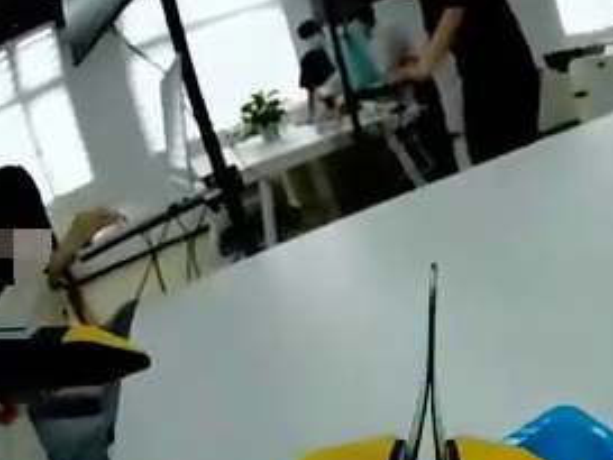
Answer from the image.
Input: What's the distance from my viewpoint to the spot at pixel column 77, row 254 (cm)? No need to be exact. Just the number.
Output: 78
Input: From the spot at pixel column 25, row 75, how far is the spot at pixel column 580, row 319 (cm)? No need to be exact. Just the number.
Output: 481
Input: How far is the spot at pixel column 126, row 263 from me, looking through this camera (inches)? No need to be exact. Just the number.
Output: 167
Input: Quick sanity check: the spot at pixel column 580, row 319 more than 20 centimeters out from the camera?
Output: yes
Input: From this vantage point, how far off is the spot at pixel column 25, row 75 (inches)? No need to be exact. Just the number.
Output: 150
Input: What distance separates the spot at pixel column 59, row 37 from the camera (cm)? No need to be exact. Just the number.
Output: 380
